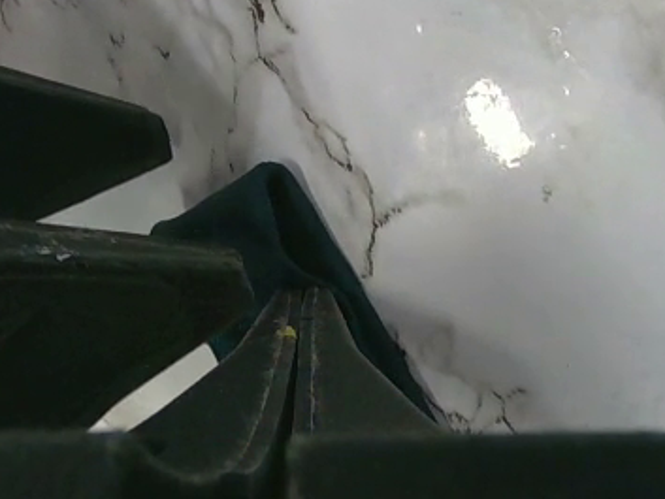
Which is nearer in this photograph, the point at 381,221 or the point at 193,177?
the point at 381,221

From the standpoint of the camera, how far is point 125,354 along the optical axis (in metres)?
0.116

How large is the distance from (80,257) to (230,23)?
68 mm

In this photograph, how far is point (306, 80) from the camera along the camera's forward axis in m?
0.143

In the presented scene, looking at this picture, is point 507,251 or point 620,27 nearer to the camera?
point 620,27

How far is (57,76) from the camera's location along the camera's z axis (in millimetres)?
177

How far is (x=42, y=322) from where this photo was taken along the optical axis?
0.103 m

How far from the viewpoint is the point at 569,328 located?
13.2 cm

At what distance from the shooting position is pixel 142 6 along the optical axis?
0.518 feet

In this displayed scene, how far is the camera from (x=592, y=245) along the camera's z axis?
126mm

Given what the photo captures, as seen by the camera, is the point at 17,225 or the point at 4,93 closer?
the point at 17,225

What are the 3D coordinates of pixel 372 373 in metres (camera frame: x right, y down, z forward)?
(0.005, 0.016, 0.098)

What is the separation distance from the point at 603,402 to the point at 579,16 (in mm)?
67

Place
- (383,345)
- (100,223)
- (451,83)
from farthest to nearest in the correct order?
(100,223)
(383,345)
(451,83)

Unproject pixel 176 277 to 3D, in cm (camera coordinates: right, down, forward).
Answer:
(-2.4, 0.4, 11.2)

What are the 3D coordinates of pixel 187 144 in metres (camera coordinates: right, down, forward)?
(-0.032, -0.024, 0.163)

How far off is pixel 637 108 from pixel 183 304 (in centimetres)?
7.8

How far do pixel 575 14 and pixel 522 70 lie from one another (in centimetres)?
1.2

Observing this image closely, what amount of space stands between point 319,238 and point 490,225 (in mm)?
35

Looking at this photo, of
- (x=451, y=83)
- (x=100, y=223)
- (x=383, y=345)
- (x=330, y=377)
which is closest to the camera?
(x=330, y=377)

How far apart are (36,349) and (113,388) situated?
18 millimetres

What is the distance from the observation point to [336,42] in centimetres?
13.8

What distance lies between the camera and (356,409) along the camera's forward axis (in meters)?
0.086
